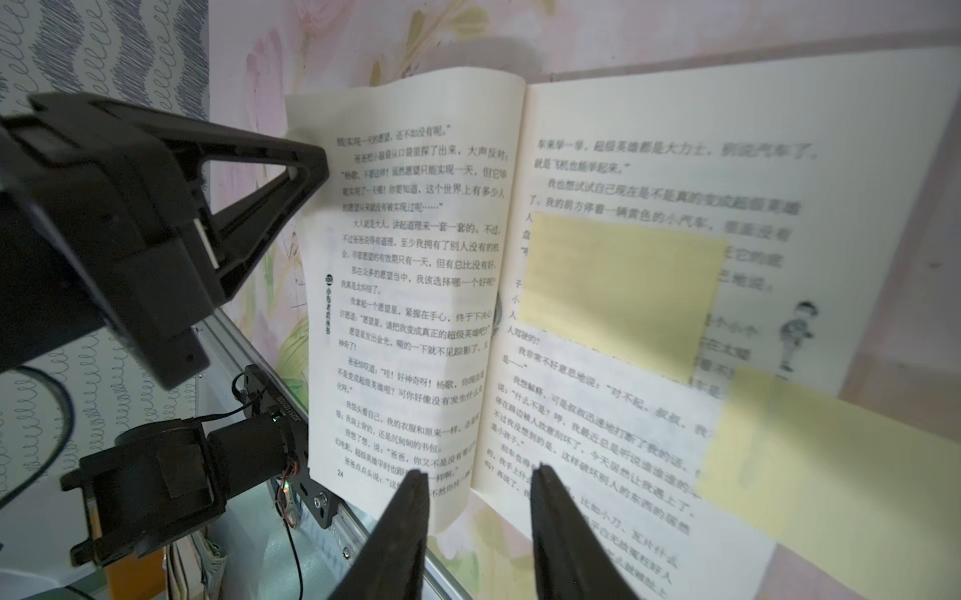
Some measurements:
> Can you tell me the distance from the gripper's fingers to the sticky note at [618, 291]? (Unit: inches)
roughly 3.5 in
